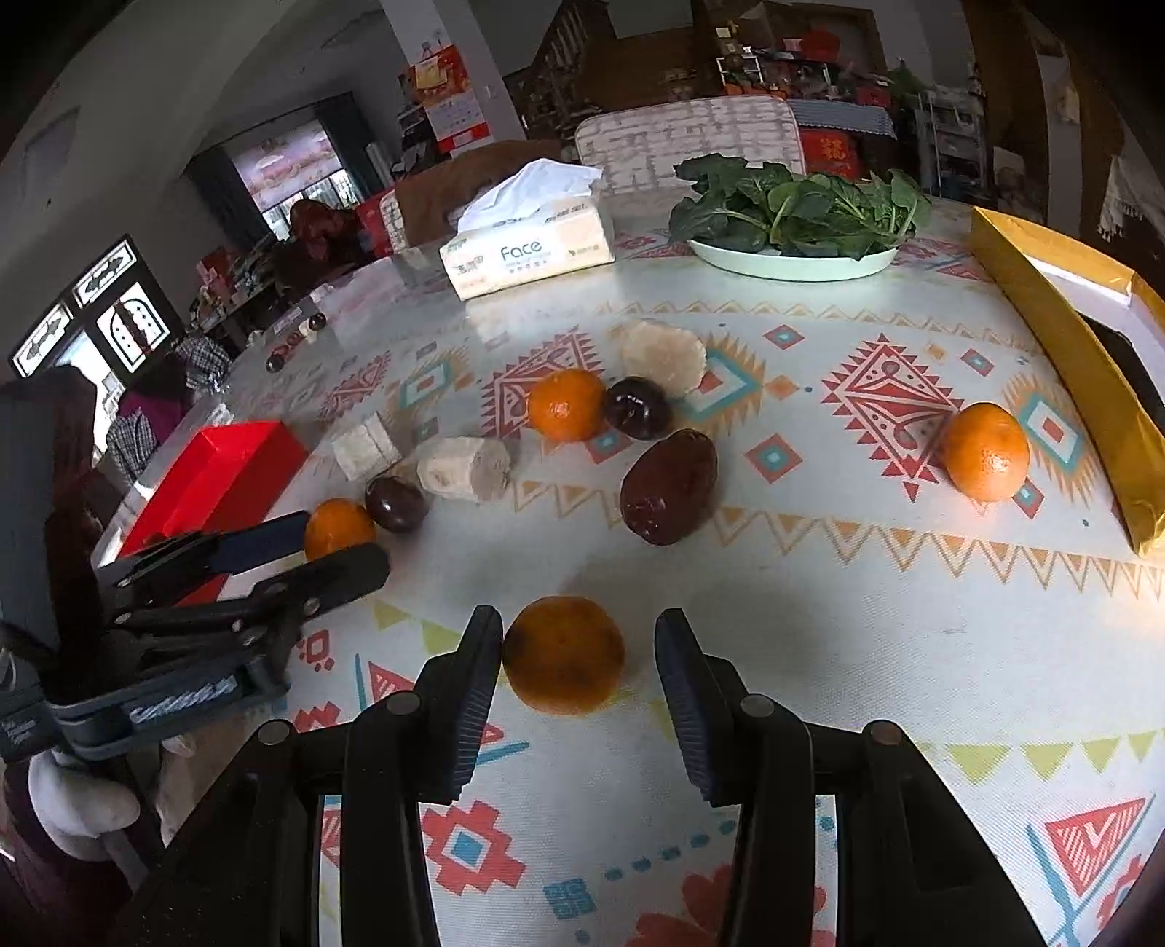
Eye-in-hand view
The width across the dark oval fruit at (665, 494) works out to 2.9cm.
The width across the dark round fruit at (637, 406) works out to 2.9cm.
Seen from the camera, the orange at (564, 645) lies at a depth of 10.9cm.
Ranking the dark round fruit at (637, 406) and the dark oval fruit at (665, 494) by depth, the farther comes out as the dark round fruit.
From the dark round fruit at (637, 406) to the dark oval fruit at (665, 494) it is 4.9cm.
